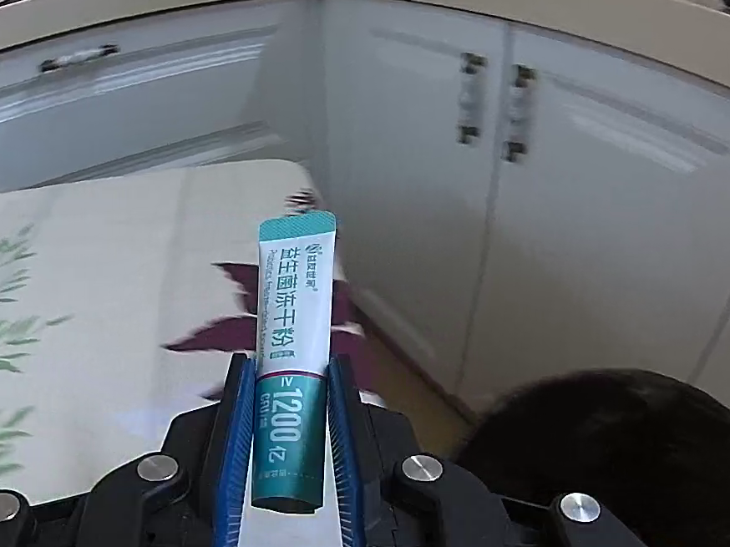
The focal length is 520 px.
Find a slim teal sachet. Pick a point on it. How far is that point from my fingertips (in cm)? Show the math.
Where the fingertips would meet: at (296, 385), depth ≈ 12.9 cm
Slim teal sachet: at (292, 245), depth ≈ 15.2 cm
Forward = object depth − fingertip depth = 15.2 − 12.9 = 2.3 cm
Right of the fingertips ≈ -0.1 cm
Down from the fingertips ≈ -3.6 cm
Distance = √(forward² + right² + down²) = √(2.3² + (-0.1)² + (-3.6)²) = 4.3 cm
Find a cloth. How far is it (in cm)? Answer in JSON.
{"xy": [83, 312], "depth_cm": 30.4}
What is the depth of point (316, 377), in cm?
11.8
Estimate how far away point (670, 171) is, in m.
0.398
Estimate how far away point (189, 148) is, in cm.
83.5
